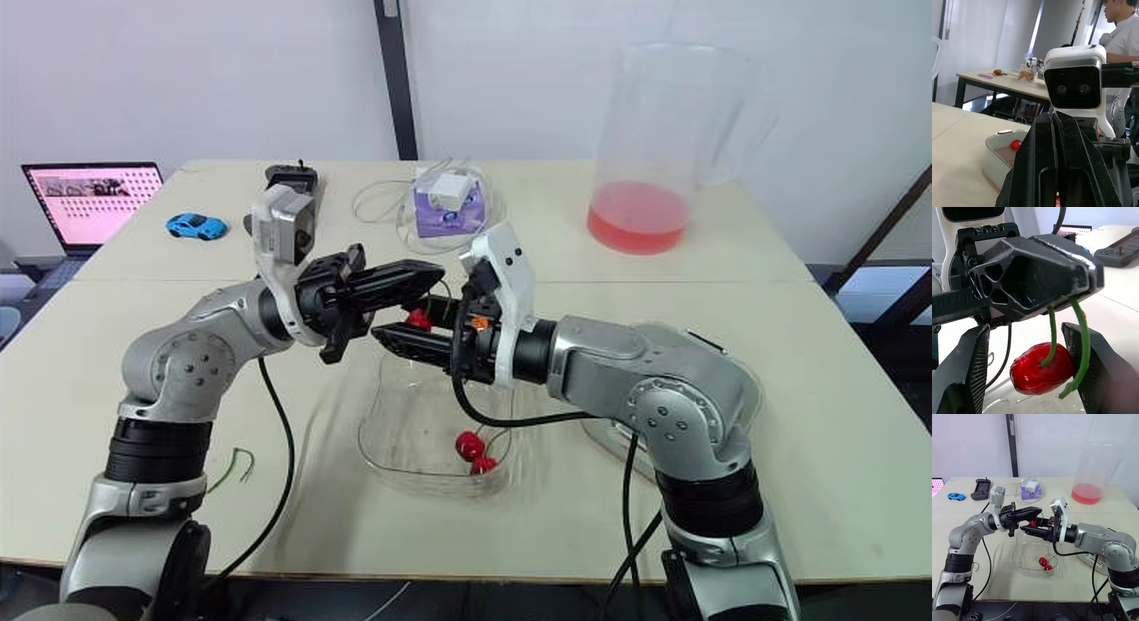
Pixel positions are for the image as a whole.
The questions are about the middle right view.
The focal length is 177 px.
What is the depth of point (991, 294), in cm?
7.3
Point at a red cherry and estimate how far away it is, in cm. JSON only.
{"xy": [1039, 368], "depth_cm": 7.6}
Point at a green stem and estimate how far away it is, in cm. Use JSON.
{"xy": [1053, 333], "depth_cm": 7.5}
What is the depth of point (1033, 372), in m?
0.076
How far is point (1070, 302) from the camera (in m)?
0.061
